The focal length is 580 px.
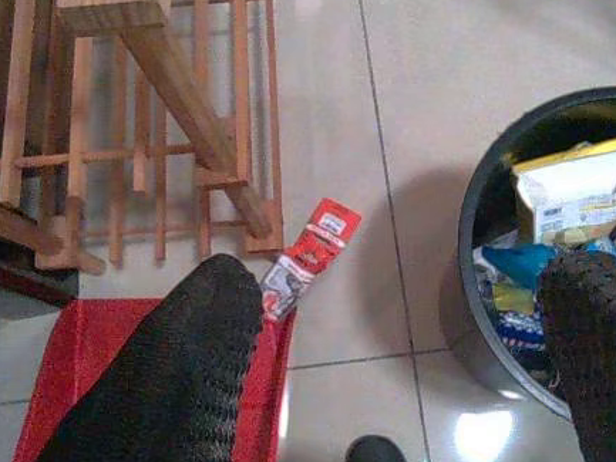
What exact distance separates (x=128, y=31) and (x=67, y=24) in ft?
0.077

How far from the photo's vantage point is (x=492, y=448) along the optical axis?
0.601 meters

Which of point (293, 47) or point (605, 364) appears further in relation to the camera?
point (293, 47)

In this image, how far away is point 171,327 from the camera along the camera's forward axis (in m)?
0.077

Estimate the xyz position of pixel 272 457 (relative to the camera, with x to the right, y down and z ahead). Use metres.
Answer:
(-0.035, 0.226, 0.571)

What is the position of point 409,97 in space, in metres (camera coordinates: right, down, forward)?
(0.126, -0.167, 0.711)

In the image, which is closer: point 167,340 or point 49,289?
point 167,340

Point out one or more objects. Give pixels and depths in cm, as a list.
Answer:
- red-and-white wrapper [309,248]: 66.1 cm

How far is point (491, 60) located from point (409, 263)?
11.17 inches

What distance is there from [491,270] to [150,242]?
0.387 metres

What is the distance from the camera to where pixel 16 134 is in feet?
1.365

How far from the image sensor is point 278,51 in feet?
2.427

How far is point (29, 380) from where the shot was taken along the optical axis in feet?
2.148

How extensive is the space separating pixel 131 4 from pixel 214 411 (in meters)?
0.198

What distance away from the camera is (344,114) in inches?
28.07

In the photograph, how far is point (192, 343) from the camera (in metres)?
0.076

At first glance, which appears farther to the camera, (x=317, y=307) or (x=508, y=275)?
(x=317, y=307)

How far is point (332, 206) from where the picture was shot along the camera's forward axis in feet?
2.240
